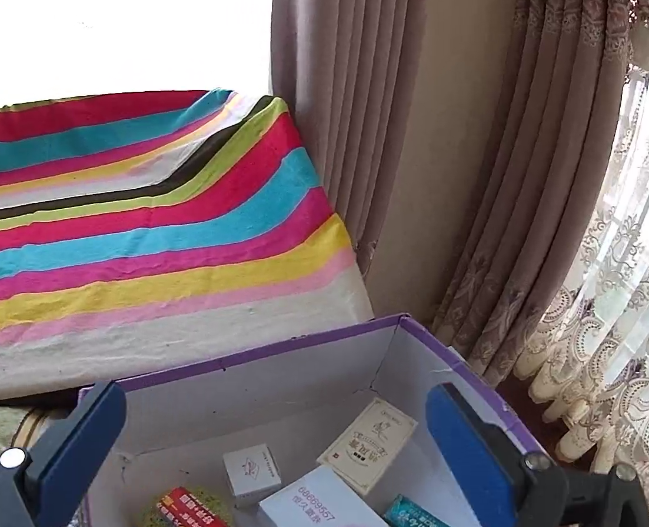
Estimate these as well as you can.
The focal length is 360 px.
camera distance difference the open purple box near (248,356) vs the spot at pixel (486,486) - 21 centimetres.
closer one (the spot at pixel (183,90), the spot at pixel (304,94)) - The spot at pixel (304,94).
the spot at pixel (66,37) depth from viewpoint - 49 centimetres.
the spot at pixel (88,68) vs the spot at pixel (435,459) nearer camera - The spot at pixel (435,459).
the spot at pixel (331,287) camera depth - 37 centimetres.
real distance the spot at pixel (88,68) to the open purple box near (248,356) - 69 centimetres.
